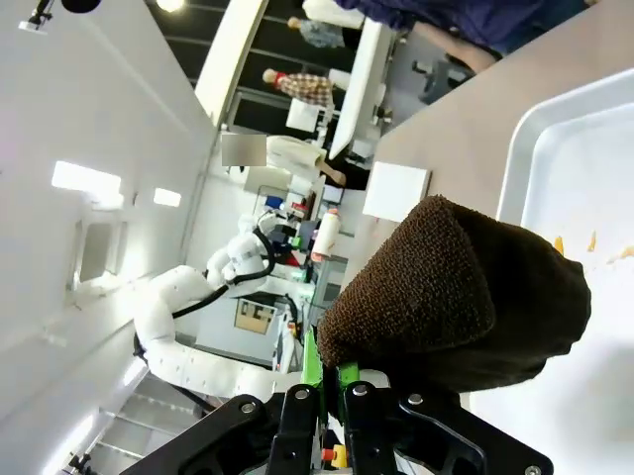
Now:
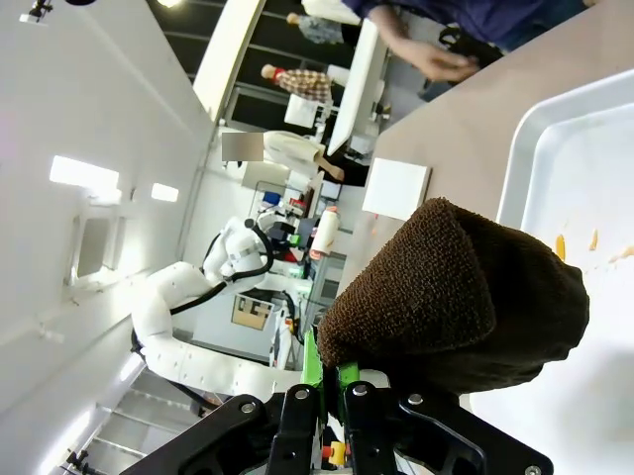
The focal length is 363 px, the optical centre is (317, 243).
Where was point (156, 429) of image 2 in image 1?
[159, 434]
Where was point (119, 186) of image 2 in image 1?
[121, 191]
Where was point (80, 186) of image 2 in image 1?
[82, 191]
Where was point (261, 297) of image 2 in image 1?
[263, 301]
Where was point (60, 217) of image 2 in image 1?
[63, 222]
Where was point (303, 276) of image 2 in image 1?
[306, 280]
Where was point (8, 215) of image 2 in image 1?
[10, 219]
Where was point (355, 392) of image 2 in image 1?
on the gripper
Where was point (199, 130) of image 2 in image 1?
[201, 134]
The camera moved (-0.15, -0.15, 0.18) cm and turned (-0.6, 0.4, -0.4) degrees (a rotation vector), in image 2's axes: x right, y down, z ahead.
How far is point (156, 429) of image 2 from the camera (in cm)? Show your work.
Match in image 1: (159, 434)
Lens distortion: too large to triangulate
Estimated depth ≈ 327.1 cm
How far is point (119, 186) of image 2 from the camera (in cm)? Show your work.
Match in image 1: (121, 191)
Lens distortion: too large to triangulate
Estimated depth ≈ 275.9 cm
